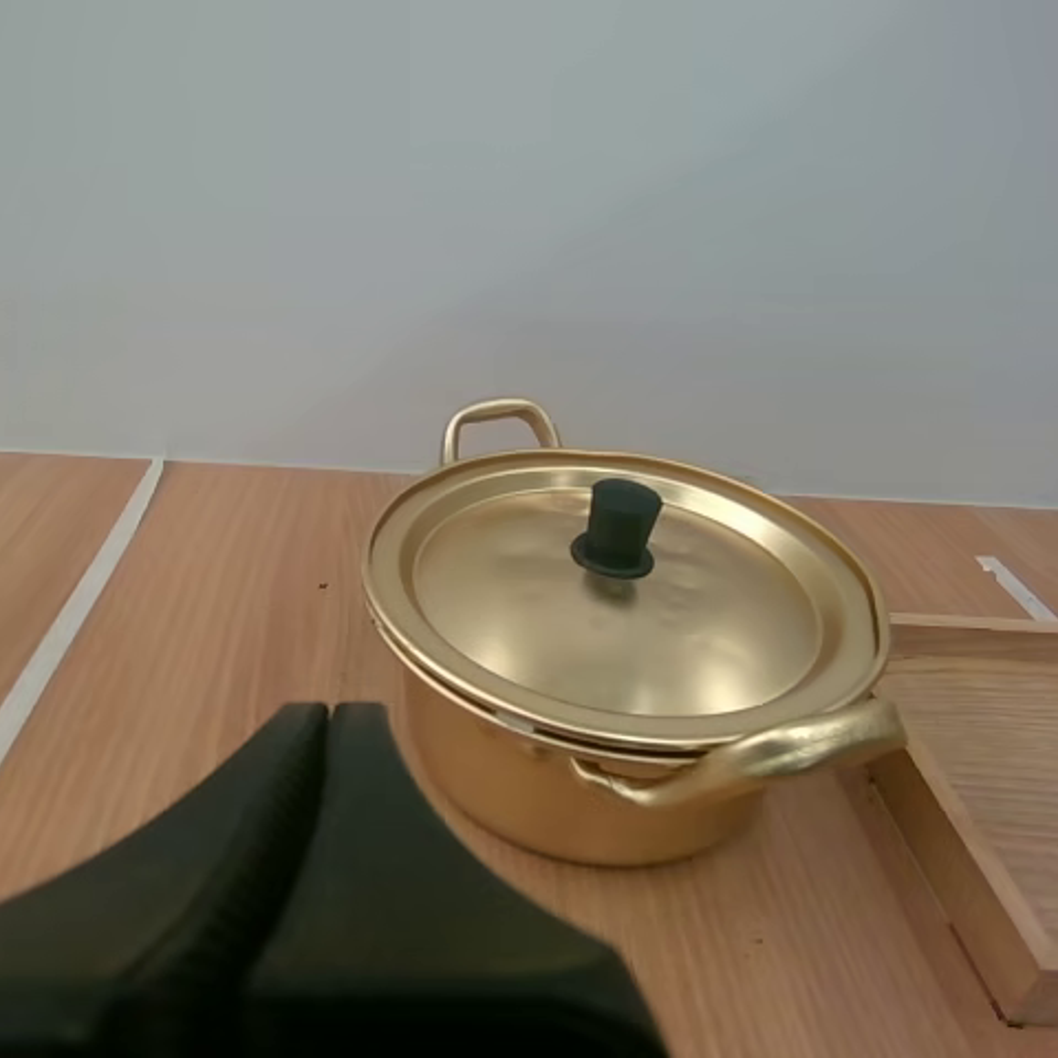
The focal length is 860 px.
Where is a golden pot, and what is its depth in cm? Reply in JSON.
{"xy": [638, 640], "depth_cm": 25.3}
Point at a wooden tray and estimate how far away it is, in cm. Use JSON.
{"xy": [999, 792], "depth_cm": 29.5}
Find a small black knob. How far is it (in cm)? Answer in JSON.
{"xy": [613, 549], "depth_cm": 27.3}
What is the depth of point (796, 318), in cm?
44.6
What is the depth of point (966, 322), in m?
0.445
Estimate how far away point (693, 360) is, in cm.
45.9
